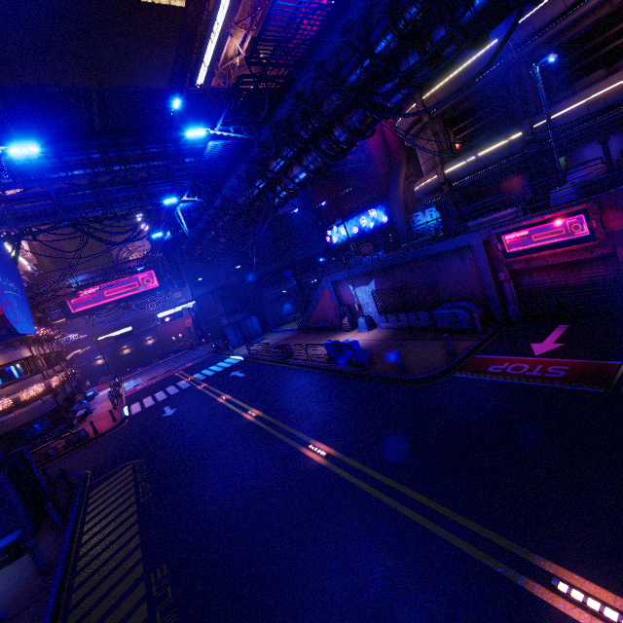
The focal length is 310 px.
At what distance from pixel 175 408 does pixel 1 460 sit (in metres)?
9.57

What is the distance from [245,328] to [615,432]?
33.5 m

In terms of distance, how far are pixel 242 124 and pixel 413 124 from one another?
13.7 m

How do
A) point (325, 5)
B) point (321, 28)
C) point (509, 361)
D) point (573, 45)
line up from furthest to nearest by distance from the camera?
point (573, 45)
point (509, 361)
point (321, 28)
point (325, 5)

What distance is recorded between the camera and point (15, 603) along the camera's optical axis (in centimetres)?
867

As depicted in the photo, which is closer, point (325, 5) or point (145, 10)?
point (325, 5)

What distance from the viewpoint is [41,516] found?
12.9 meters

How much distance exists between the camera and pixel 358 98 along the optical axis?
11.6m

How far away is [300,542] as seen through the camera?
745 cm

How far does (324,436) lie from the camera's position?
38.0ft

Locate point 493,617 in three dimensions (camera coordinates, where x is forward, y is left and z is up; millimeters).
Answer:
(4832, -2816, -4749)

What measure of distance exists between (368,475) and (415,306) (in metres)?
12.5

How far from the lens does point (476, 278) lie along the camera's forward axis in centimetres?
1602

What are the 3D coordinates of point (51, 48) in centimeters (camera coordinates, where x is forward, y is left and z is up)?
(7000, 5852, 5917)

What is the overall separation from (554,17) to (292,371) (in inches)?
875

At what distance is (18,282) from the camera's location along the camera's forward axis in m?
16.0

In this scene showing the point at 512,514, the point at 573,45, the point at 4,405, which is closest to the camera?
the point at 512,514

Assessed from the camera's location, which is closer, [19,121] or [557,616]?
[557,616]

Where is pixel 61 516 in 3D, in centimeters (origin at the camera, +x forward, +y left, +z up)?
(1251, 1003, -823)

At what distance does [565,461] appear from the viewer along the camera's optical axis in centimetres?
698

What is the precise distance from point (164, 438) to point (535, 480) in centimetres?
1713

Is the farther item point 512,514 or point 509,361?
point 509,361

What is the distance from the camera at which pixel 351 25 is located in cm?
923
